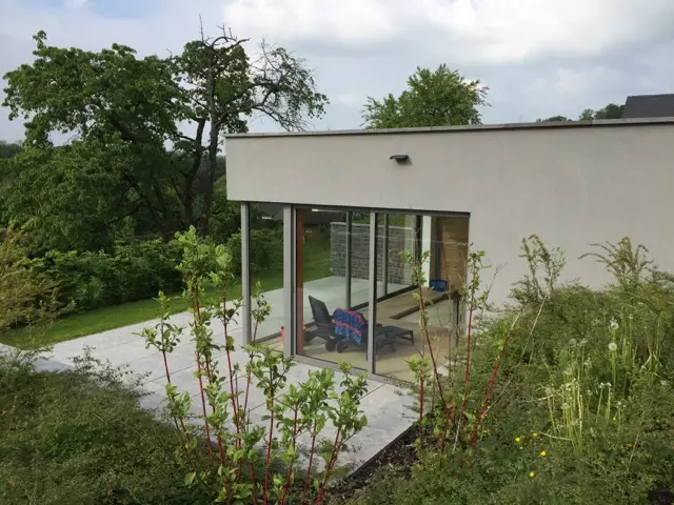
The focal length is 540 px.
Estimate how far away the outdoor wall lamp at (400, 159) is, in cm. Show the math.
Edges: (389, 158), (409, 158)
Actual size ≈ 27.1 cm
Size in the image = 409 − 389 = 20 px
Depth = focal length × actual size / size in the image = 540 × 27.1 / 20 = 731.7 cm
